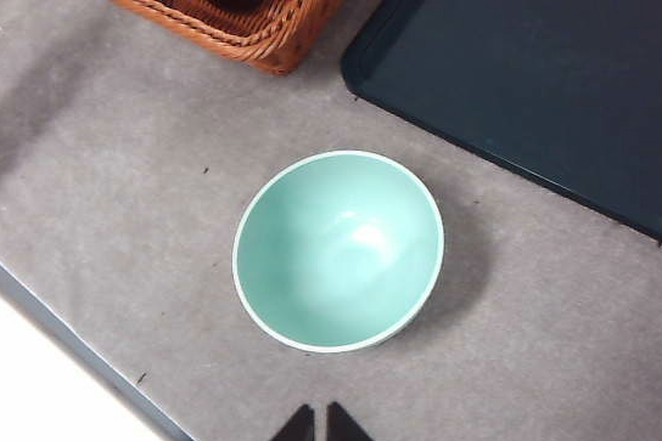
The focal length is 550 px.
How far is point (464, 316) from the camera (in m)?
0.329
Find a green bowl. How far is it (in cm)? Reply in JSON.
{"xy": [340, 250], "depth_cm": 35.6}
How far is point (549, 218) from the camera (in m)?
0.332
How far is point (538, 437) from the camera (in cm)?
29.8
